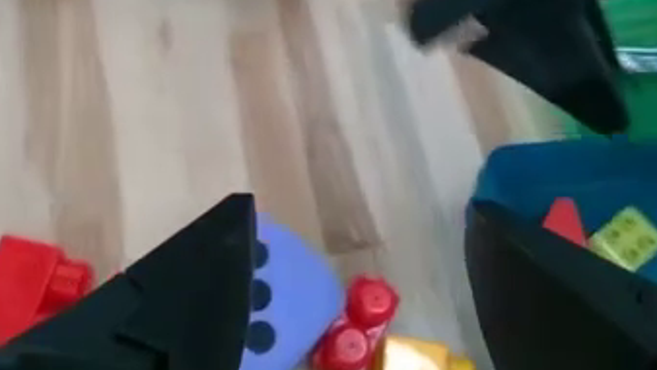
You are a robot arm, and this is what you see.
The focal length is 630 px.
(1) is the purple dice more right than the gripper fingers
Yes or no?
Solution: No.
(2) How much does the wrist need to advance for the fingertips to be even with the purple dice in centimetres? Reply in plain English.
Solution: Around 18.5cm forward.
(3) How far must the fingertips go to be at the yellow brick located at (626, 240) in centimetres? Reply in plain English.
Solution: My estimate: 38.7cm.
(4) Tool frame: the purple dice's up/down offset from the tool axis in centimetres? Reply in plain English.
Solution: 14.9cm down relative to the gripper axis.
